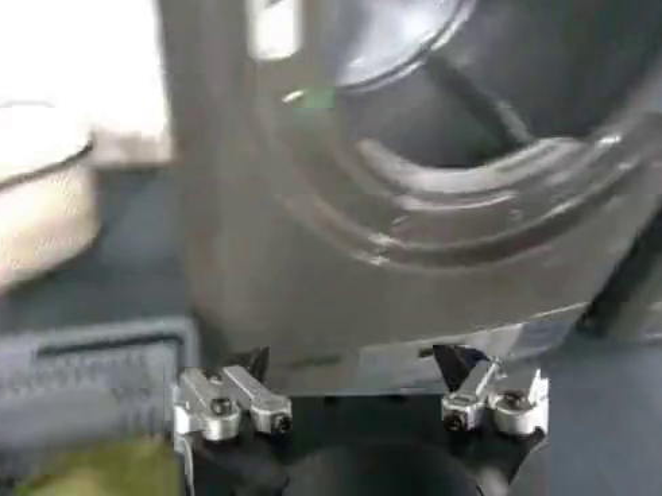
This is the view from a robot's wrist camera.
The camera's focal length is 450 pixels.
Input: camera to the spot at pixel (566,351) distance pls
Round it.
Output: 77 centimeters
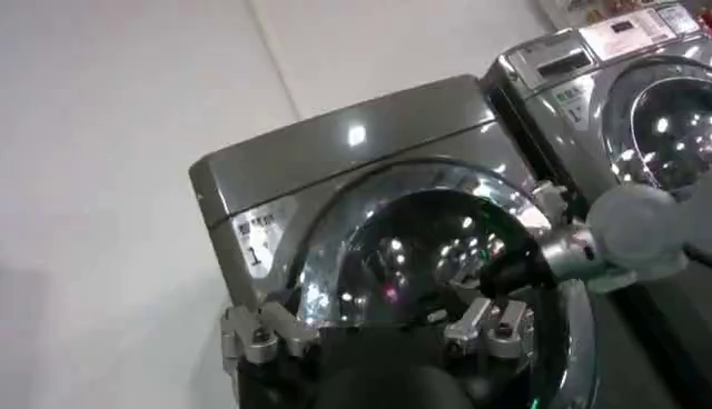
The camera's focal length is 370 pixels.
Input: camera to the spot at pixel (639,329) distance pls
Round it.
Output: 68 centimeters
